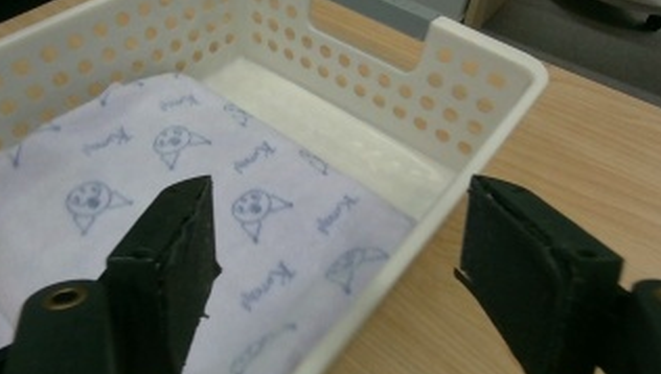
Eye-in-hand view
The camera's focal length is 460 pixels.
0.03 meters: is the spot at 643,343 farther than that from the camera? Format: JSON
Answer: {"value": true}
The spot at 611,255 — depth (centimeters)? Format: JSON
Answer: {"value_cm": 7.1}
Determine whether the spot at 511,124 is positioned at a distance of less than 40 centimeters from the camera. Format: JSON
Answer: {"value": true}
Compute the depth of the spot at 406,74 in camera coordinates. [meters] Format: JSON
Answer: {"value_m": 0.261}
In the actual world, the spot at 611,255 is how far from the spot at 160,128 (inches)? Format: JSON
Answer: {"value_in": 9.0}
